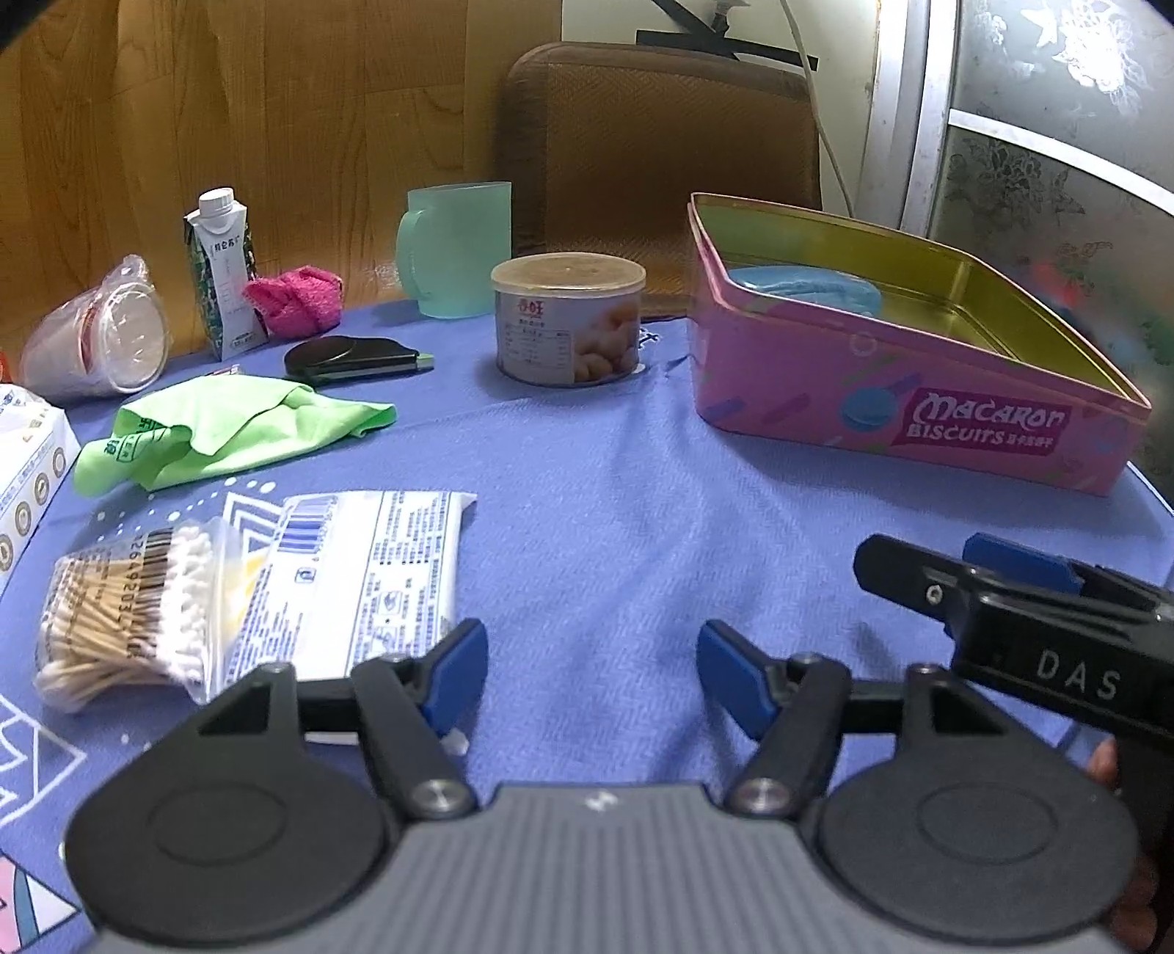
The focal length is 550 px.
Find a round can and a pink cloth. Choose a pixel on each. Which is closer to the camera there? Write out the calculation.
Round can: at (569, 318), depth ≈ 26.5 cm
Pink cloth: at (296, 296), depth ≈ 34.1 cm
Depths: 26.5 < 34.1
Closer: round can
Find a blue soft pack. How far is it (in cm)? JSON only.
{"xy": [807, 287], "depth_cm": 35.4}
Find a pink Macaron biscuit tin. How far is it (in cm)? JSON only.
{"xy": [916, 410], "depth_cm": 23.5}
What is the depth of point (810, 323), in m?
0.216
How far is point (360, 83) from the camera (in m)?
0.334
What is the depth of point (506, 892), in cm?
4.3
